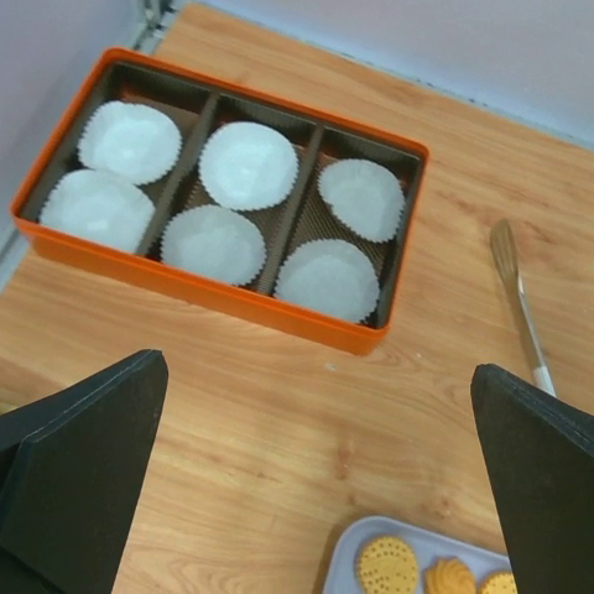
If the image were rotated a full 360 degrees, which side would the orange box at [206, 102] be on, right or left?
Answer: Left.
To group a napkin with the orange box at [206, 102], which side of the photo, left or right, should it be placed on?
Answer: Left.
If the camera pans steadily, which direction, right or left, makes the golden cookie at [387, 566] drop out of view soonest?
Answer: Left.
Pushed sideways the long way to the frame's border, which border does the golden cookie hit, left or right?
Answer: Left.
